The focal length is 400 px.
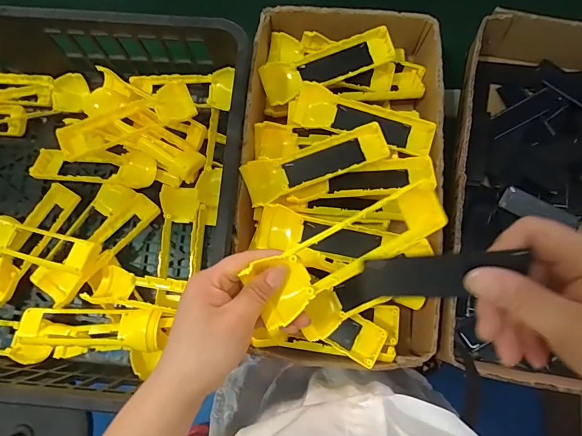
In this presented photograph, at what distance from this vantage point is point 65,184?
21.49 inches

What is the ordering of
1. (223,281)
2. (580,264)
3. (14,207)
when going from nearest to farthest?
1. (580,264)
2. (223,281)
3. (14,207)

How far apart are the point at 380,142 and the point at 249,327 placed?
26.7 cm

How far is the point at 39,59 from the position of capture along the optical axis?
1.776ft

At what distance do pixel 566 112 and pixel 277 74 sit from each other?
382 mm

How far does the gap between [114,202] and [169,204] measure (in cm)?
7.3

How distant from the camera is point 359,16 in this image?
50.1 cm

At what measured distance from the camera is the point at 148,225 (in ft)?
1.735

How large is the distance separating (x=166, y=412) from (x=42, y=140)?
47.5cm

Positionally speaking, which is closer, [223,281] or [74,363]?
[223,281]

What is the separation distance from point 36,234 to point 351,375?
44.3cm

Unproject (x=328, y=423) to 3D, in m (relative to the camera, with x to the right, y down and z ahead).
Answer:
(0.024, 0.133, 0.257)

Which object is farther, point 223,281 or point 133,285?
point 133,285

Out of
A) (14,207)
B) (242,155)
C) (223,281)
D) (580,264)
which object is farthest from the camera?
(14,207)

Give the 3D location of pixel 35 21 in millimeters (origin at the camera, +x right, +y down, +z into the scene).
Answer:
(-312, -240, 486)

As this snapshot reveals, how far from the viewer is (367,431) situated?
0.252m

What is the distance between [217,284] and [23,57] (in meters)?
0.490

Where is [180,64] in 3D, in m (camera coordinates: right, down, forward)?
(-0.147, -0.205, 0.531)

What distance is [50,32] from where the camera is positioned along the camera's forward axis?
488mm

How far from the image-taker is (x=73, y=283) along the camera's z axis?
1.558 ft

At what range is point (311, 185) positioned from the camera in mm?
460

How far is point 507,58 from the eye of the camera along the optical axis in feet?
1.833
